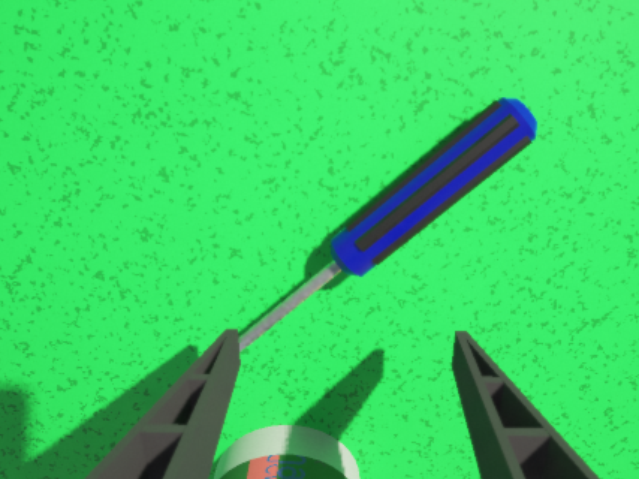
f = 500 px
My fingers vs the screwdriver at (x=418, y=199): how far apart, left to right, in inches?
Right: 0.8 in.

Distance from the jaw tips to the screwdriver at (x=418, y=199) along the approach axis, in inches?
About 0.4 in.

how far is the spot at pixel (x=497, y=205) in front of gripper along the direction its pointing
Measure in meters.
About 0.030 m.

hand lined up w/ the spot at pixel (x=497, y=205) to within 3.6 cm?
No.

